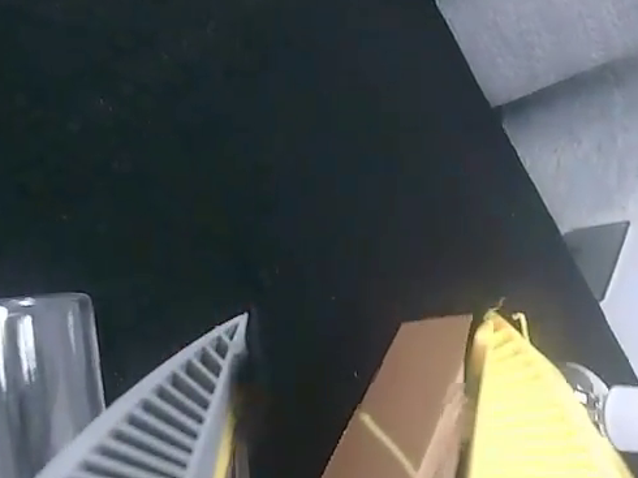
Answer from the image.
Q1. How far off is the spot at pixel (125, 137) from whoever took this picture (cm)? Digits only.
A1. 22.1

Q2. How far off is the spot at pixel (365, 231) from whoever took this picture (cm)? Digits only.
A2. 29.0

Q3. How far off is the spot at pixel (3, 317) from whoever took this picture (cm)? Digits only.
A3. 16.2

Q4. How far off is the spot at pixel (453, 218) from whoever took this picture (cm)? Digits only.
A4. 33.5

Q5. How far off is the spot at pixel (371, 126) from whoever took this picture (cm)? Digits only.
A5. 30.7

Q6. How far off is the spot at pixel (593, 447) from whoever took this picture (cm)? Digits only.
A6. 8.9

